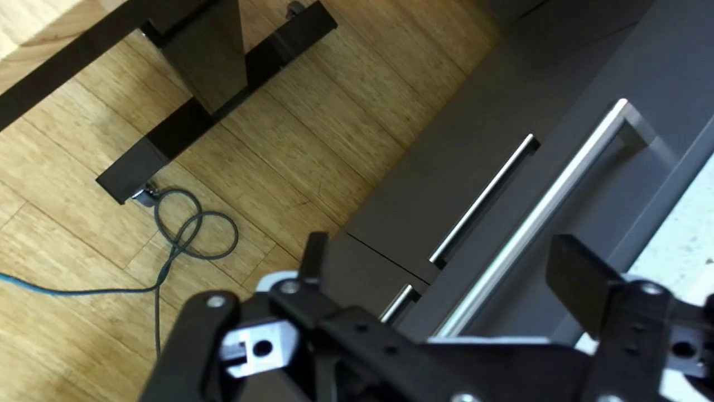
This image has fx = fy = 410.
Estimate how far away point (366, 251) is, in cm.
69.5
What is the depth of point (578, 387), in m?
0.075
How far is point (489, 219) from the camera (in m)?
0.377
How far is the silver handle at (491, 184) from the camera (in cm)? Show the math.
Actual span ≈ 17.3 cm
Endpoints: (430, 261), (532, 134)
Apparent span = √((532 − 430)² + (261 − 134)²) = 163 px
Depth = focal length × actual span / apparent span = 410 × 17.3 / 163 = 43.5 cm
